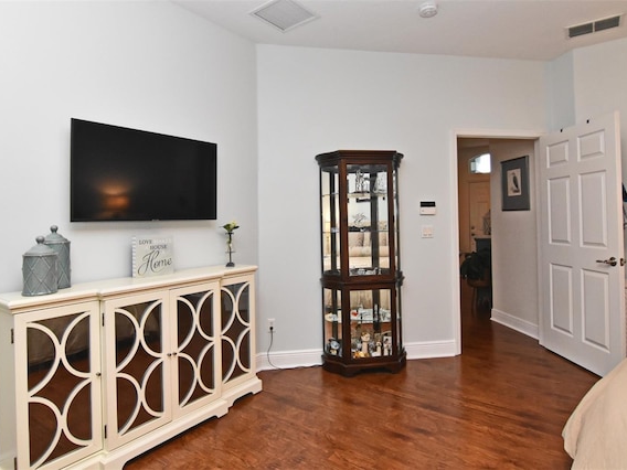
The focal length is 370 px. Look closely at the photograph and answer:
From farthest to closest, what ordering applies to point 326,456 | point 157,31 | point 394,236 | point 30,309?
point 394,236 → point 157,31 → point 326,456 → point 30,309

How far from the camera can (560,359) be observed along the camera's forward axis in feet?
10.8

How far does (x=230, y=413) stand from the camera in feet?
8.13

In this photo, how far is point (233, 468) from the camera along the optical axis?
190cm

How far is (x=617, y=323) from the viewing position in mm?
2750

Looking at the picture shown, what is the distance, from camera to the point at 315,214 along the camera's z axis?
3.35 m

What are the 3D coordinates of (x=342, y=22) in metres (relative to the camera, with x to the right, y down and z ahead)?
(0.23, -1.69, 2.91)

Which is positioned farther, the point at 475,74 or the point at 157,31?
the point at 475,74

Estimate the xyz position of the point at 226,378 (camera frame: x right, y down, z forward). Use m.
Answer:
(-0.60, 1.00, 2.58)

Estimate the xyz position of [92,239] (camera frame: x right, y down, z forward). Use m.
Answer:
(-1.32, 0.03, 2.23)

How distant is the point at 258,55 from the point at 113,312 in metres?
2.47

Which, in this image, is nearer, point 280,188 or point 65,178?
point 65,178

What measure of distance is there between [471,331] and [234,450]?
3.12 meters

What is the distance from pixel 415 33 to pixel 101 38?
2355 millimetres

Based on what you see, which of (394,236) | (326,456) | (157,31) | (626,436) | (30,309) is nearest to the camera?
(626,436)

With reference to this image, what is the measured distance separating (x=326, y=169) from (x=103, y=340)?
2.12 meters

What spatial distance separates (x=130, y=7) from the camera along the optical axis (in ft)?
7.91

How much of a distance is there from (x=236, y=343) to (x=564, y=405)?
2286mm

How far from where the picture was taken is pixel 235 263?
10.1ft

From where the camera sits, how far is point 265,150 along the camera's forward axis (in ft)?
10.8

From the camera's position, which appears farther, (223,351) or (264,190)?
(264,190)

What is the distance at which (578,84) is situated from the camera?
3314 mm

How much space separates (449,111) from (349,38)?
3.84 ft
